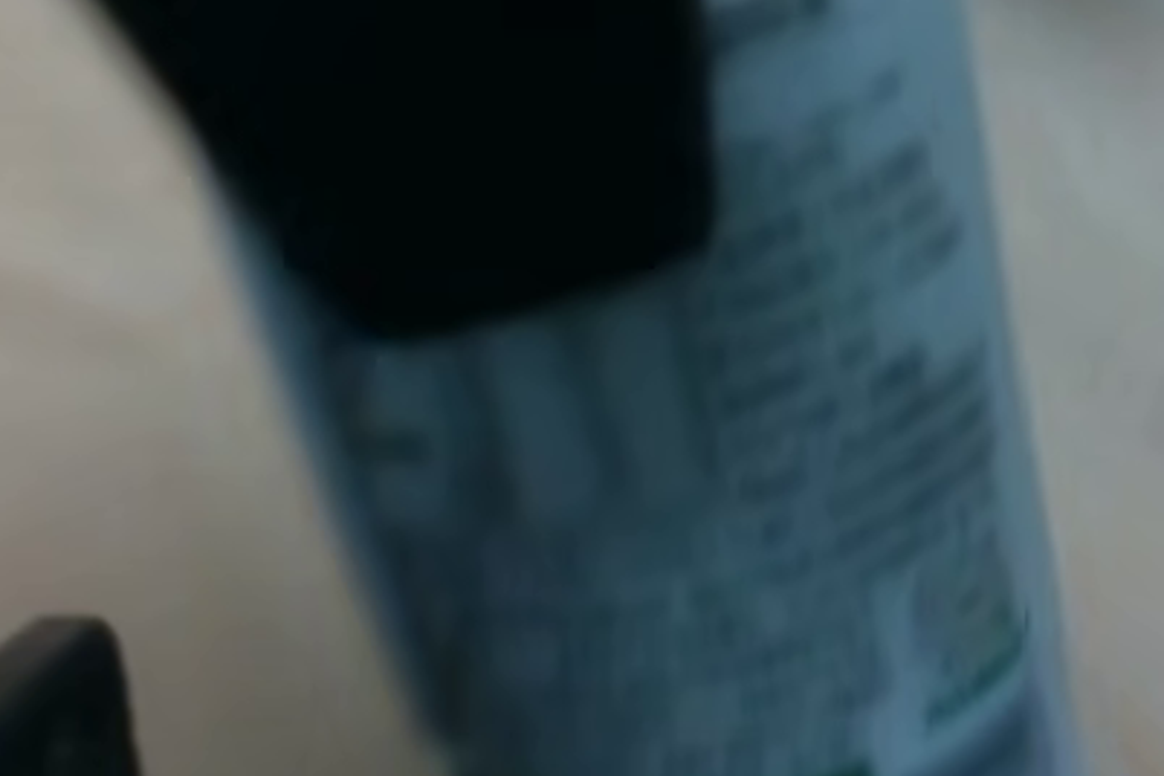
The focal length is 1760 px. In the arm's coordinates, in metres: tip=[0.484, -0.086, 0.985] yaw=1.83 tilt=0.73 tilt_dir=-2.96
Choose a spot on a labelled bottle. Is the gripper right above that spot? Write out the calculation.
Labelled bottle: pixel (820, 401)
Where the gripper would land: (789, 664)
Offset right in the image ≈ -0.001 m
Offset up in the image ≈ 0.014 m
Image right, in the arm's axes = (cos(yaw), sin(yaw)) = (cos(1.83), sin(1.83)) = (-0.256, 0.967)
Image up, in the arm's axes = (-sin(yaw), cos(yaw)) = (-0.967, -0.256)
Move = offset right · image right + offset up · image up = -0.001 · (-0.256, 0.967) + 0.014 · (-0.967, -0.256) = (-0.013, -0.005) m
Goal = tip + move = (0.484, -0.086) + (-0.013, -0.005) = (0.471, -0.091) m
Distance to move = √((-0.013)² + (-0.005)²) = 0.014 m
Lined up (within 0.02 m)? 0.014 < 0.02, so yes
